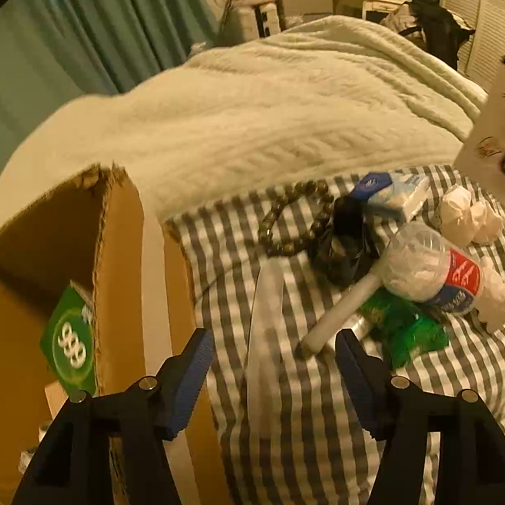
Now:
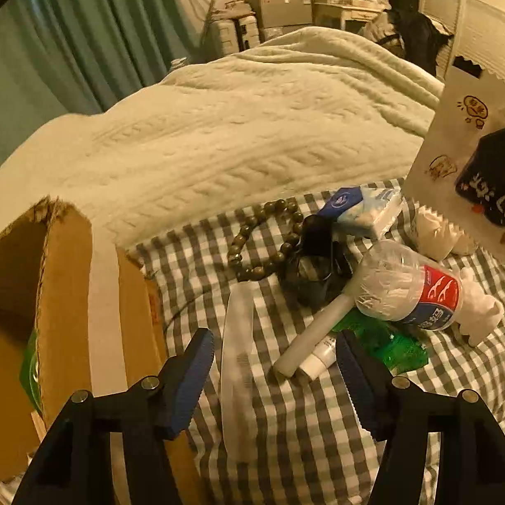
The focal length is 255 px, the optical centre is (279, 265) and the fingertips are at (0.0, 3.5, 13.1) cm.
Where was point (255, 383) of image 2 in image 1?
[282, 358]
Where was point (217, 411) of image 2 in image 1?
[242, 386]
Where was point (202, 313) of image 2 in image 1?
[232, 287]
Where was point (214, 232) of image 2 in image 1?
[245, 209]
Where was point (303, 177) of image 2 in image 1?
[332, 160]
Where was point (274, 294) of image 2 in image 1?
[303, 271]
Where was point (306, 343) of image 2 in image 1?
[333, 320]
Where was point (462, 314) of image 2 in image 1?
[481, 301]
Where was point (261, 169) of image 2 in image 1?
[292, 150]
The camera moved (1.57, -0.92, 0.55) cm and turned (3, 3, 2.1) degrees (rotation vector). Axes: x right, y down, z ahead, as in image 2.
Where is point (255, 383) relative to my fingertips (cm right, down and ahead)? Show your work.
Match in image 1: (282, 358)
Lens distortion: too large to triangulate
Estimated depth ≈ 19.9 cm
Right of the camera ≈ -2.0 cm
Down from the camera ≈ 10.1 cm
Offset = (right, down, depth) - fingertips = (-2.0, 10.1, 19.9) - (0.0, 3.5, 13.1) = (-2.0, 6.6, 6.8) cm
Between the fingers? no
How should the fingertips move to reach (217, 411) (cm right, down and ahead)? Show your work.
Match in image 1: (242, 386)
Lens distortion: too large to triangulate
Estimated depth ≈ 19.3 cm
Right of the camera ≈ -5.5 cm
Down from the camera ≈ 12.9 cm
Offset = (right, down, depth) - fingertips = (-5.5, 12.9, 19.3) - (0.0, 3.5, 13.1) = (-5.5, 9.4, 6.2) cm
Between the fingers? no
